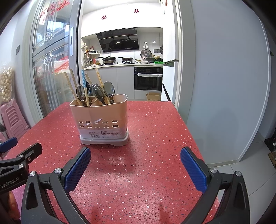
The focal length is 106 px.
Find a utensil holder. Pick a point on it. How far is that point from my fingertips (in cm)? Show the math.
Where the fingertips would meet: pixel (136, 146), depth ≈ 12.9 cm
Utensil holder: pixel (99, 118), depth ≈ 25.4 cm
Forward = object depth - fingertip depth = 25.4 - 12.9 = 12.5 cm
Right of the fingertips ≈ -9.0 cm
Down from the fingertips ≈ -3.3 cm
Distance = √(forward² + right² + down²) = √(12.5² + (-9.0)² + (-3.3)²) = 15.8 cm
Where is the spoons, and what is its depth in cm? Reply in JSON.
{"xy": [109, 89], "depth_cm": 29.7}
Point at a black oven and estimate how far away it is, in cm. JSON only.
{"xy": [148, 78], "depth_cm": 186.8}
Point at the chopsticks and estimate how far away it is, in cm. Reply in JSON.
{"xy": [70, 85], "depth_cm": 26.9}
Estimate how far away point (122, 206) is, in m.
0.146
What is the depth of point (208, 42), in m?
0.320
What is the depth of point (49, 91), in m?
0.688
